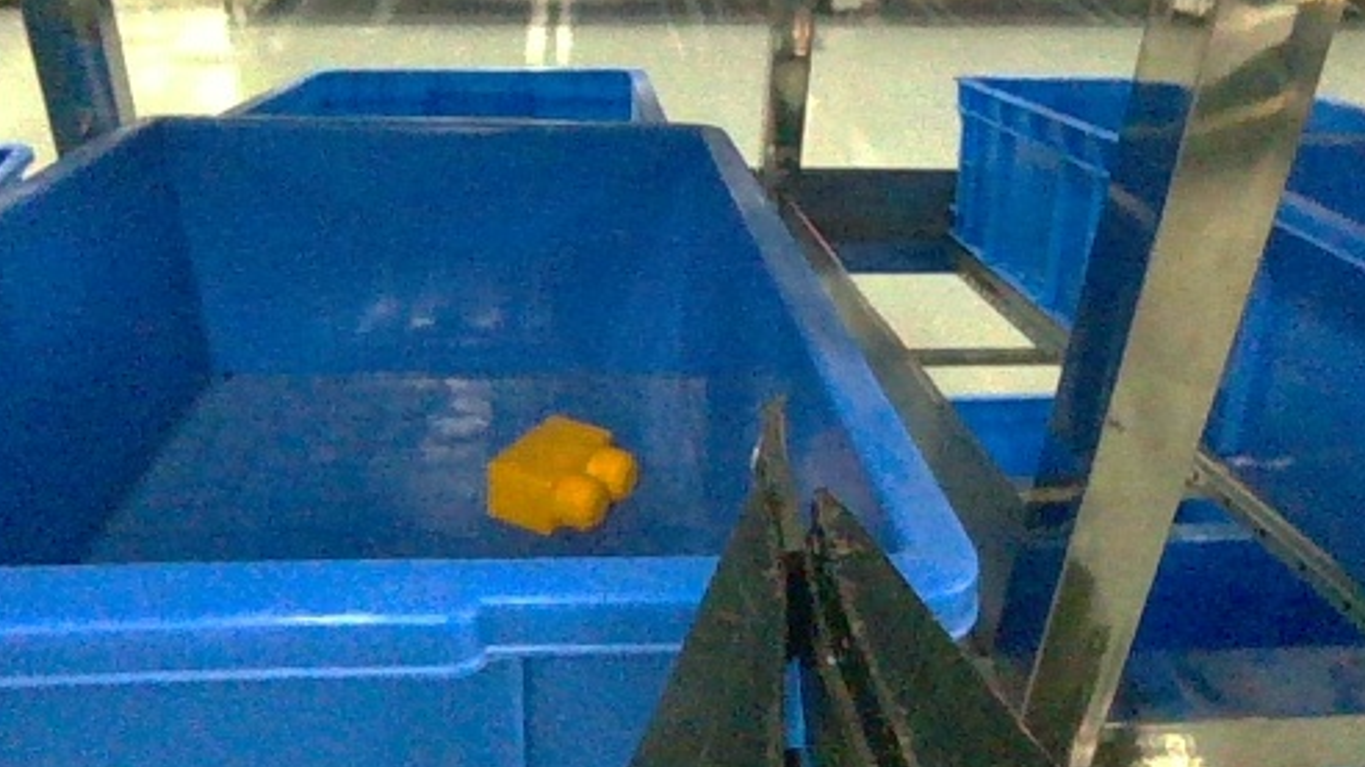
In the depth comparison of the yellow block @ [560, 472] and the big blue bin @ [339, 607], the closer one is the big blue bin.
